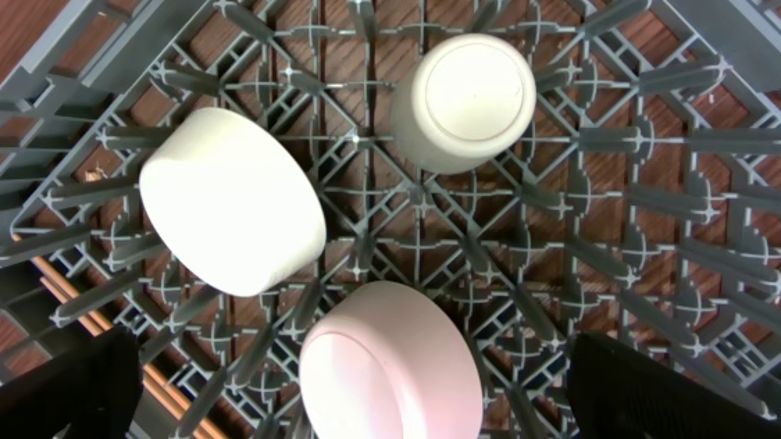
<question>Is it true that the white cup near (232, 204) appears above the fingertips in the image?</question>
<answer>Yes.</answer>
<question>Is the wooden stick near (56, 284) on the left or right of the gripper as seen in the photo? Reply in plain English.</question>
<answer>To reach the wooden stick near (56, 284), the hand has to go left.</answer>
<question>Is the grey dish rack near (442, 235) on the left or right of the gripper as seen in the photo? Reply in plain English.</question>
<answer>To reach the grey dish rack near (442, 235), the hand has to go right.</answer>
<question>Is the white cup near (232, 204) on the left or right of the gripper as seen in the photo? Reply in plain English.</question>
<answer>To reach the white cup near (232, 204), the hand has to go left.</answer>
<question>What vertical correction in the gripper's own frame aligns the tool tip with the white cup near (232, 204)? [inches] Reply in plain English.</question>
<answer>The gripper's vertical error to the white cup near (232, 204), expressed in its own frame, is 1.3 in down.</answer>
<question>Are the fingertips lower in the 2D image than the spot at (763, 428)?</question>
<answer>No.</answer>
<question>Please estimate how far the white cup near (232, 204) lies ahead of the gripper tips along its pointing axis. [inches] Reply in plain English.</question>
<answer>The along-axis distance from the fingertips to the white cup near (232, 204) works out to 5.3 in.</answer>
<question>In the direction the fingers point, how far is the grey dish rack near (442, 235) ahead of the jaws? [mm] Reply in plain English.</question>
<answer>Ignoring sideways offset, the grey dish rack near (442, 235) is ahead of the fingertips along the gripper's axis by 221 mm.</answer>
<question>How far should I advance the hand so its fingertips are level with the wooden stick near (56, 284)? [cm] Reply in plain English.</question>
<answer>To be level with the wooden stick near (56, 284), the gripper must still advance 21.7 cm.</answer>
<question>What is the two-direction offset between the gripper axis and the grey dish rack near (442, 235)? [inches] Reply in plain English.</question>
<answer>Aligning the claw with the grey dish rack near (442, 235) in the gripper's frame takes 2.6 in to the right and 4.0 in down.</answer>
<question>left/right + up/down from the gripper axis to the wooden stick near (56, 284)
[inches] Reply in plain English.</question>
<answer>Aligning the claw with the wooden stick near (56, 284) in the tool frame takes 9.3 in to the left and 5.7 in down.</answer>
